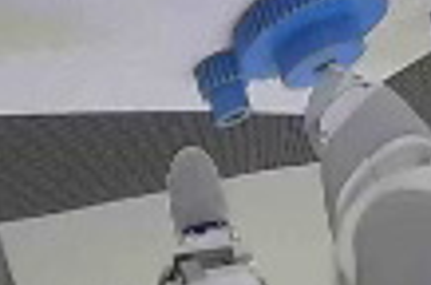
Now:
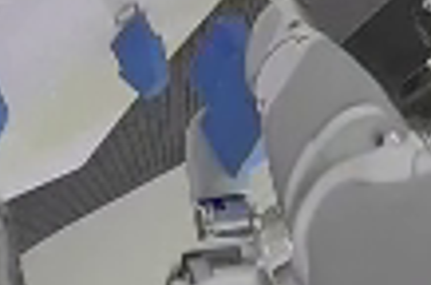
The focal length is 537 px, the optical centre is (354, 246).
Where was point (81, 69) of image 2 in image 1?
[415, 16]
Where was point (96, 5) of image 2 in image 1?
out of view
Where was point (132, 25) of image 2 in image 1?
out of view
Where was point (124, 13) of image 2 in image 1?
out of view
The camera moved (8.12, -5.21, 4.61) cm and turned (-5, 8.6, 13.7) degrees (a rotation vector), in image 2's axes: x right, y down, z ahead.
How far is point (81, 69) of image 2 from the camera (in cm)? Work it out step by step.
Same point in image 1: (415, 16)
Lens distortion: too large to triangulate
Depth ≈ 20.4 cm
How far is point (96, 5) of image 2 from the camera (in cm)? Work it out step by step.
Same point in image 1: out of view, so can't triangulate
Depth ≈ 17.2 cm
